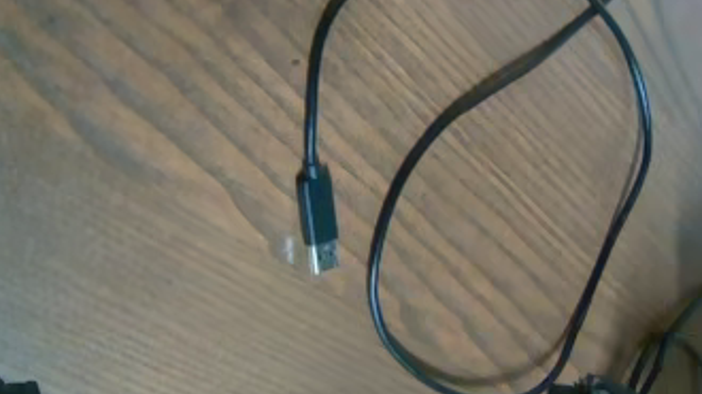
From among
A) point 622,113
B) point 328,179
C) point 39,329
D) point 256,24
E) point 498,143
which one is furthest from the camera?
point 622,113

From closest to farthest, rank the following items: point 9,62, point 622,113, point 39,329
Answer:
point 9,62
point 39,329
point 622,113

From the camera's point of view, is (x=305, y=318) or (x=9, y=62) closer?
(x=9, y=62)

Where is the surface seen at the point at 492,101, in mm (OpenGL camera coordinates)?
(68, 47, -341)

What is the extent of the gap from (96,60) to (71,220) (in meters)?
0.056

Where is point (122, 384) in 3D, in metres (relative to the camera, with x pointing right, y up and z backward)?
(-0.086, -0.070, -0.256)

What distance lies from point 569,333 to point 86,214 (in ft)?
0.943

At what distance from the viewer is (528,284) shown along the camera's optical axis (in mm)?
382

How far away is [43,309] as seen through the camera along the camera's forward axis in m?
0.234

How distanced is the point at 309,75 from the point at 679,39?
0.260 meters

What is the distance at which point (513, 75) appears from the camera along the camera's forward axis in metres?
0.347

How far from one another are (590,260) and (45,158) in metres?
0.306

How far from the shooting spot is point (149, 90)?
0.791 feet

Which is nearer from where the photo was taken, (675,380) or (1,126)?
(1,126)

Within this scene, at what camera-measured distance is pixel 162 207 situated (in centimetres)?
25.2

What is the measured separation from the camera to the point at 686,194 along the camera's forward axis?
0.455 meters

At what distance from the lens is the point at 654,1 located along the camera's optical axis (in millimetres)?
401

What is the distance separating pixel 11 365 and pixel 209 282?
0.076 metres

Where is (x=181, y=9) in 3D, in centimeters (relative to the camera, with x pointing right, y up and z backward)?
(-6.1, 6.7, -24.2)

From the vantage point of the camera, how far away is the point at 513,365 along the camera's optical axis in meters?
0.387

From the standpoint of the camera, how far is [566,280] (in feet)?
1.313

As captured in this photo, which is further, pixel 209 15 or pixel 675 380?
pixel 675 380

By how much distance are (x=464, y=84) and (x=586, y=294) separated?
0.159 metres
